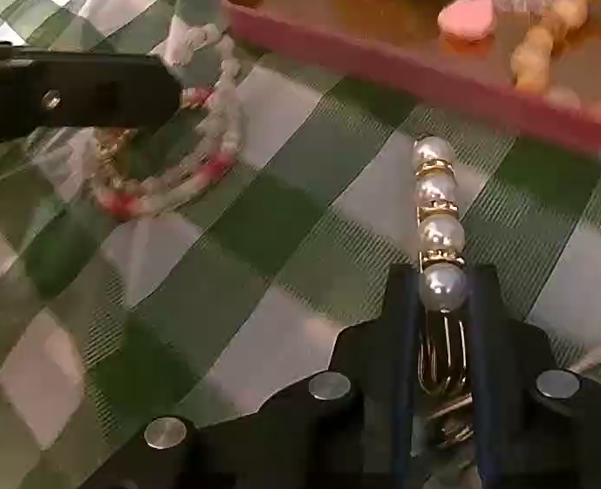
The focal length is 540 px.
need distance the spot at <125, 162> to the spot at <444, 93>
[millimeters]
107
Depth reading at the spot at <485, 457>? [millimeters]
69
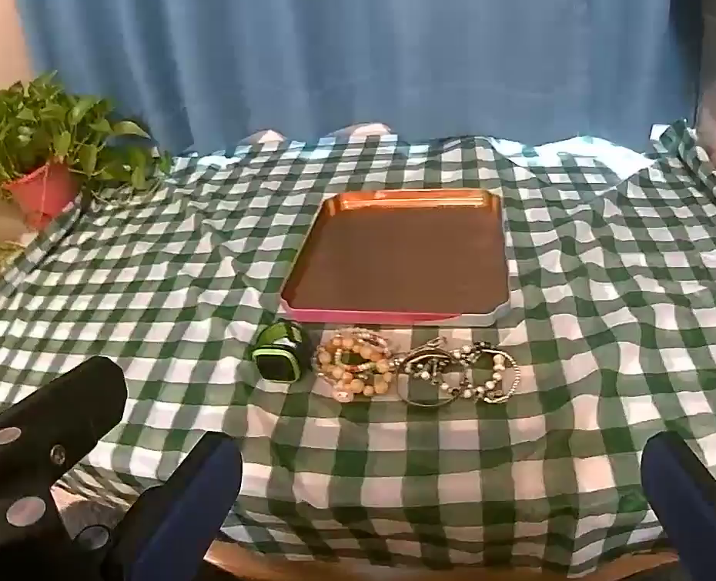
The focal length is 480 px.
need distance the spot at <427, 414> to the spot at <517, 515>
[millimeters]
118
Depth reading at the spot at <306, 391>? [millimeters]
434
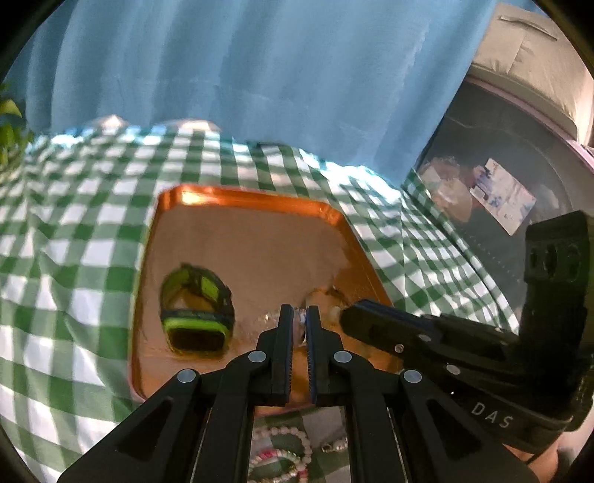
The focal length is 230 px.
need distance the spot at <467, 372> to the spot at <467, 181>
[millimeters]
559
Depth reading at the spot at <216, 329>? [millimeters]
129
